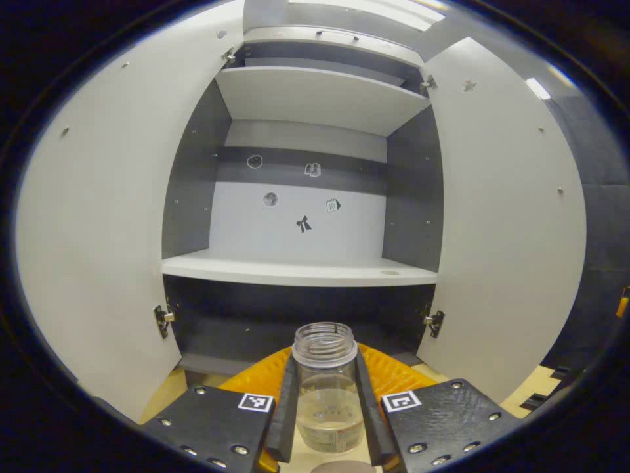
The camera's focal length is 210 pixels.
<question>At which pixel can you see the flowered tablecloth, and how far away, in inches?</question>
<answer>I can't see the flowered tablecloth here.</answer>
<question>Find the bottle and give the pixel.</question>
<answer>x=325, y=387</answer>
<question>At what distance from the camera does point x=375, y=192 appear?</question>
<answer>Its depth is about 24.1 inches.</answer>
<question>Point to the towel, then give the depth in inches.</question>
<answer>I'd need a view that shows the towel, and this one doesn't.</answer>
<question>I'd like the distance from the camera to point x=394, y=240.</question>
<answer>Looks like 21.2 inches.</answer>
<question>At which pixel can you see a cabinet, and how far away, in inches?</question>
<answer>x=299, y=197, 22.5 inches</answer>
